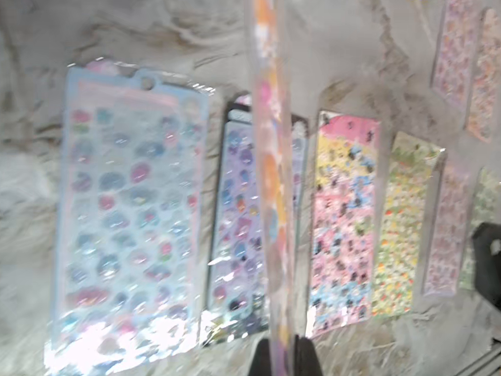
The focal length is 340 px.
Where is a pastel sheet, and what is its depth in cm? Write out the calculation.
Location: (348, 137)
Endpoints: (338, 326), (349, 115)
Size in pixels = √((349 − 338)² + (326 − 115)²) = 211 px
Physical size ≈ 21.5 cm
Distance = focal length × physical size / size in pixels = 340 × 21.5 / 211 = 34.6 cm
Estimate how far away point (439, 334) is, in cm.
52.5
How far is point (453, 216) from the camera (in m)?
0.53
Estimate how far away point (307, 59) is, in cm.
32.1
